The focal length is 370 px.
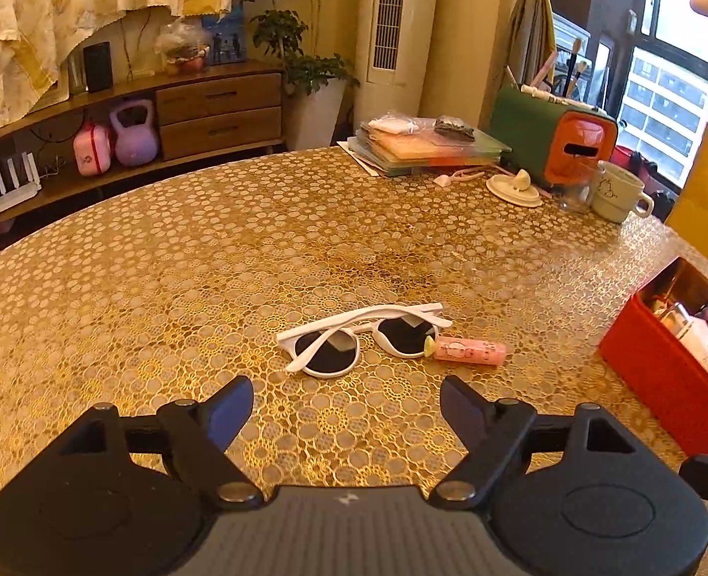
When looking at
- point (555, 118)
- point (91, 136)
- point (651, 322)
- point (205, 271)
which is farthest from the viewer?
point (91, 136)

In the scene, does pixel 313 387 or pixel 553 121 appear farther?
pixel 553 121

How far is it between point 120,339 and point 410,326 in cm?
22.5

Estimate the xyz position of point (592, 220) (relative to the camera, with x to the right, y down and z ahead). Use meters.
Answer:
(0.362, -0.103, 0.479)

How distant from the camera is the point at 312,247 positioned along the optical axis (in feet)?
1.170

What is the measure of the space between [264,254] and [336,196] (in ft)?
0.458

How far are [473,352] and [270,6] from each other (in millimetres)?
1688

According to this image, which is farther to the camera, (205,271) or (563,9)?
(563,9)

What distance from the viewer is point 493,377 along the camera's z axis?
0.833ft

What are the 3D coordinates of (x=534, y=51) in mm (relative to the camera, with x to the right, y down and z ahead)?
(728, -951, 1150)

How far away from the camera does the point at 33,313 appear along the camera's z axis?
25.4 cm

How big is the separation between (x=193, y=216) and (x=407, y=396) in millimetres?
302

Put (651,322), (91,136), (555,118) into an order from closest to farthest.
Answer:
1. (651,322)
2. (555,118)
3. (91,136)

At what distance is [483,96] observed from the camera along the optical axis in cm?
144.6

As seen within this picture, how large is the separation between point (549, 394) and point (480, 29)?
167.0 cm

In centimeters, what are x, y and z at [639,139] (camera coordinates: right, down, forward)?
(219.7, -114.6, 206.9)

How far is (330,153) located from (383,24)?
4.083 ft

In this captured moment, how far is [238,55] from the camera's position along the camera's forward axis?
1.412 metres

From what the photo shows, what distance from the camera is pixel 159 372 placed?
0.761ft

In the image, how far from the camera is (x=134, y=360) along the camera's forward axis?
9.32 inches

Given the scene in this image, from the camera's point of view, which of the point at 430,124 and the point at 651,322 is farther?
the point at 430,124

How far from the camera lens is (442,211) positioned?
43.4 centimetres

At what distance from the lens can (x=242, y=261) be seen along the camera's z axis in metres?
0.333
